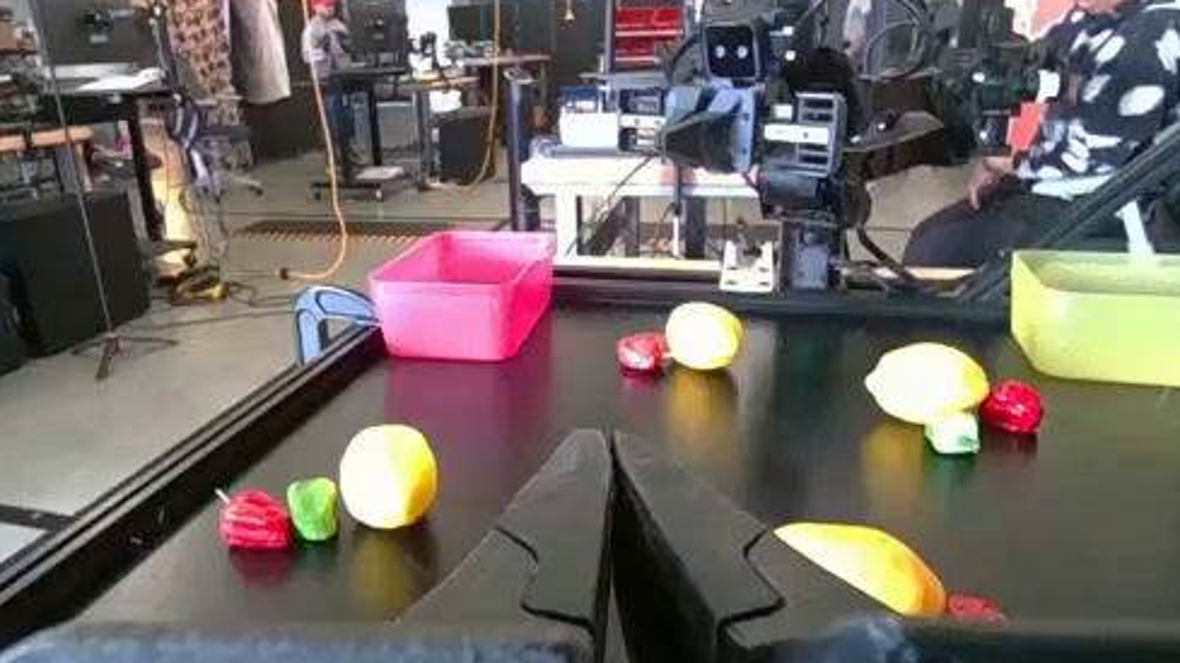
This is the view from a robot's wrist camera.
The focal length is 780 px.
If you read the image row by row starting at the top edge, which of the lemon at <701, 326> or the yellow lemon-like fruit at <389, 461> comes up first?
The lemon
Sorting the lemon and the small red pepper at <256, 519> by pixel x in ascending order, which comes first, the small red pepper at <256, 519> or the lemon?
The small red pepper
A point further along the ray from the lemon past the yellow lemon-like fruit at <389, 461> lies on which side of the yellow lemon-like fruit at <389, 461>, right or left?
Left
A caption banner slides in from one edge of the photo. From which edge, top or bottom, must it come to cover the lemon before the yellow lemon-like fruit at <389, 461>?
Top
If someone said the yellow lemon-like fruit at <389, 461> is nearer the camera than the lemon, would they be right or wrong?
Right
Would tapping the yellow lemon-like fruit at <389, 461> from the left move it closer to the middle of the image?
Yes
